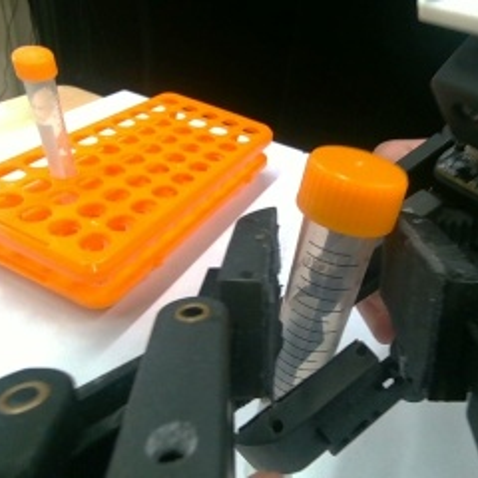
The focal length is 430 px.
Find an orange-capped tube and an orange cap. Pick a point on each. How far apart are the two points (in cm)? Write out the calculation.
Orange-capped tube: pixel (32, 58), depth ~ 23.5 cm
Orange cap: pixel (353, 190), depth ~ 8.8 cm
Offset in the image plane ~ 17.6 cm
Depth offset = 23.5 - 8.8 = 14.7 cm
Total distance = sqrt(offset in the image plane**2 + depth offset**2) = sqrt(17.6**2 + 14.7**2) = 22.9 cm
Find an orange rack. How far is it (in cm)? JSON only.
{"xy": [82, 232], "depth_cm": 25.3}
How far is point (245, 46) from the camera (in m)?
1.078
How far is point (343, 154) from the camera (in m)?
0.093
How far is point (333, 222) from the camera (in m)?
0.092
